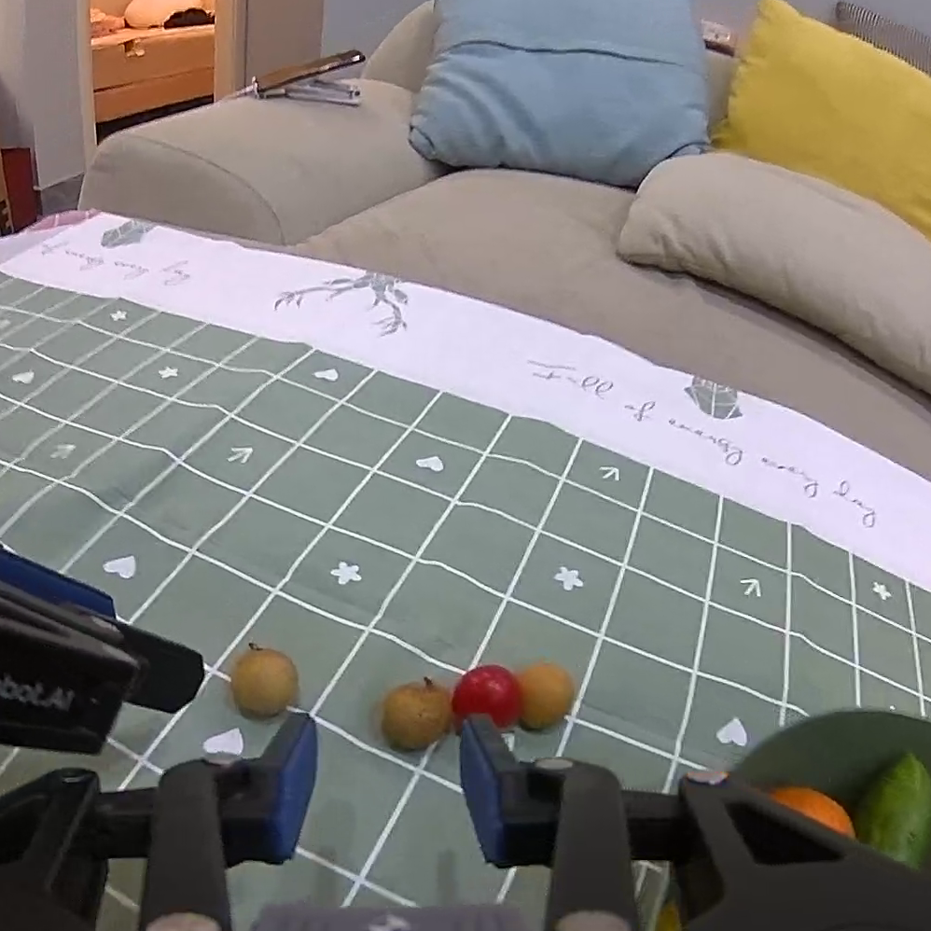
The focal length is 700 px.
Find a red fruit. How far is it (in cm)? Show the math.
Position in the image: (486, 691)
Edge pixels: (455, 687), (521, 702)
Span in the image = √((521 − 455)² + (702 − 687)²) = 68 px
Actual span ≈ 2.6 cm
Depth = focal length × actual span / span in the image = 700 × 2.6 / 68 = 26.8 cm
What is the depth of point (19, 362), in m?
0.436
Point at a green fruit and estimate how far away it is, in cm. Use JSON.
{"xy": [896, 813], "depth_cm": 18.0}
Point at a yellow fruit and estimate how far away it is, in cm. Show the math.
Position in the image: (263, 678)
Edge pixels: (254, 717), (275, 650)
Span in the image = √((275 − 254)² + (717 − 650)²) = 70 px
Actual span ≈ 2.7 cm
Depth = focal length × actual span / span in the image = 700 × 2.7 / 70 = 27.0 cm
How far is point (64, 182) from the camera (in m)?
1.854
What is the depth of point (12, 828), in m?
0.073
